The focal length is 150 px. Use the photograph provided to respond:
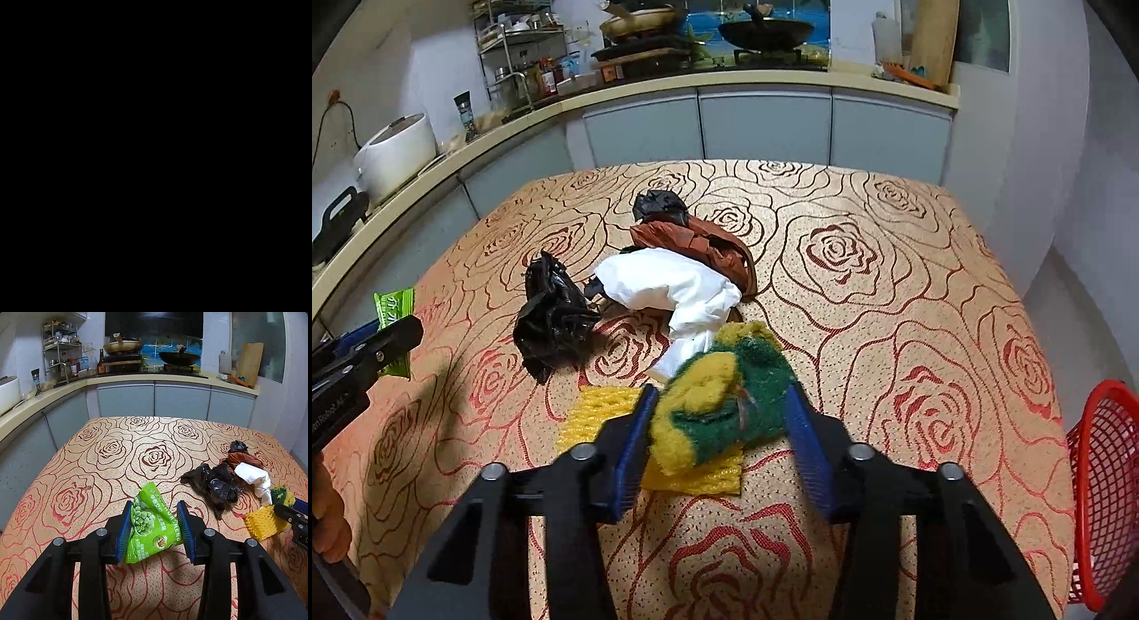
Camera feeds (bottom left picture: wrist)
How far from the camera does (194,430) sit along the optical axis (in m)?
0.37

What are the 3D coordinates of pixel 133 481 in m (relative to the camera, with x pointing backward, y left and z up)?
(-0.228, 0.032, -0.024)

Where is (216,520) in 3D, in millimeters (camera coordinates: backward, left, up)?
(-171, -83, -72)

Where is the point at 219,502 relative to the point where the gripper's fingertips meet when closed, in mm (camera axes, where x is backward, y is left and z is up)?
(-34, -81, -6)

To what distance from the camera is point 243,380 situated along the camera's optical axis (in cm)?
81.8

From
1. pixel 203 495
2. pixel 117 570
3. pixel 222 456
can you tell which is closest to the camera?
pixel 117 570

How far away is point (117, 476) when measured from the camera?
23.5 centimetres

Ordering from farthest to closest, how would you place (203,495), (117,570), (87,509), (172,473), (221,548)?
(172,473) → (203,495) → (87,509) → (117,570) → (221,548)

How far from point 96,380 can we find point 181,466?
2.713ft

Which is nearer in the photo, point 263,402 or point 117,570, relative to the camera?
point 117,570

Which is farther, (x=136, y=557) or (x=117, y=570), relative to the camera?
(x=117, y=570)

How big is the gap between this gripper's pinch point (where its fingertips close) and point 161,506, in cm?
2.6

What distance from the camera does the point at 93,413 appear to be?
887 mm

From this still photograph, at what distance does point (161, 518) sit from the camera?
10.4cm

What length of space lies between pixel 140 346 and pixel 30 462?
3.385 ft

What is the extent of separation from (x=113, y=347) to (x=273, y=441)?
3.547 feet

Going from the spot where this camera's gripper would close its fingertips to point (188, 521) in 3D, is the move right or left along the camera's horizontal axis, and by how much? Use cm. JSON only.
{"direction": "right", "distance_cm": 2.3}

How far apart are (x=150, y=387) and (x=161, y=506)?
2.819 ft

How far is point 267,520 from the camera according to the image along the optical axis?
145 mm

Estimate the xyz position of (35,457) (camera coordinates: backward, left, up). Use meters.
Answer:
(-0.395, 0.427, 0.033)

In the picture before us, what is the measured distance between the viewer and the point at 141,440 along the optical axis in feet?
1.07

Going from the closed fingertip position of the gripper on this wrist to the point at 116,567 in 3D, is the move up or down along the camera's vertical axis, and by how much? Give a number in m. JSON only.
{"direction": "down", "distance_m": 0.071}

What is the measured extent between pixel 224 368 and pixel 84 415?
1302 mm

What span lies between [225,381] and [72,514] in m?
1.17

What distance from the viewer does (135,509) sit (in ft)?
0.35

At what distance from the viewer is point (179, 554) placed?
5.46 inches

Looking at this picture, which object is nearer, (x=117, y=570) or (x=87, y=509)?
(x=117, y=570)
